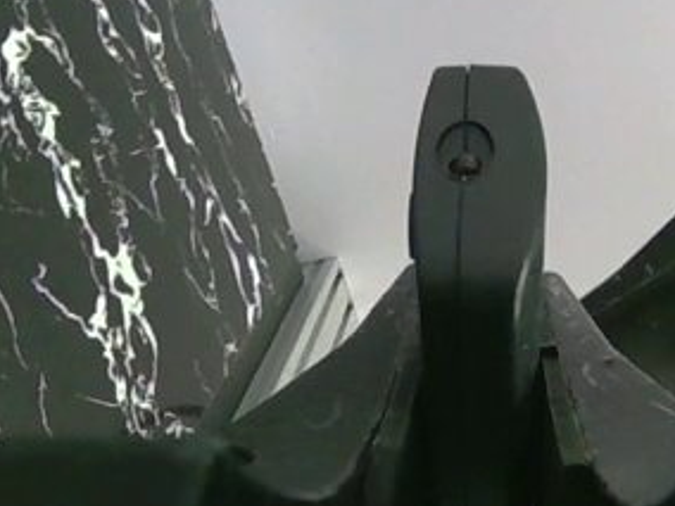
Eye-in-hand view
Pixel (355, 174) appears at a camera distance of 30.3 in.
Pixel (448, 355) has a depth from the camera of 3.6 in.
The camera sees pixel (281, 3) at a depth of 28.3 in.
Ranking pixel (122, 445) and pixel (462, 424) by depth, the farther comes out as pixel (462, 424).
